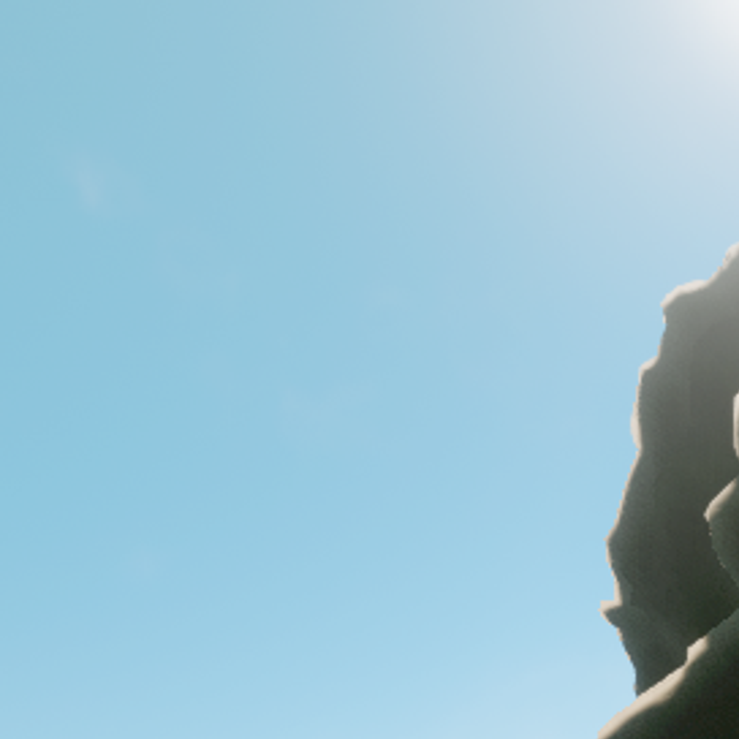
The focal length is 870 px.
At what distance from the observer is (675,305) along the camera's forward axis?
43101 millimetres

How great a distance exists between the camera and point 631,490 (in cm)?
4527

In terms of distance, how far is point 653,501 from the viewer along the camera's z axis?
43.8m

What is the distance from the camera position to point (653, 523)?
42.8m

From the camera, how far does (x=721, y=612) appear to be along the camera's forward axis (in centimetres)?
3552

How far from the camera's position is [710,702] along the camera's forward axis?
9.63 m

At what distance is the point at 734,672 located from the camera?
31.3ft
